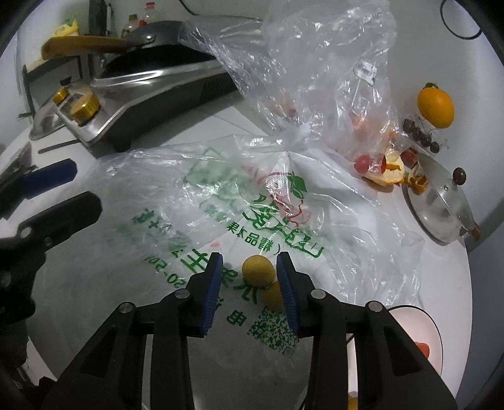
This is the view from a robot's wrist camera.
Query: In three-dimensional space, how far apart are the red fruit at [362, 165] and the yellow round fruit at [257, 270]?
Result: 20 cm
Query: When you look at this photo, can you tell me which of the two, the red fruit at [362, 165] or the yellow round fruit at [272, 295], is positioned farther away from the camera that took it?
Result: the red fruit
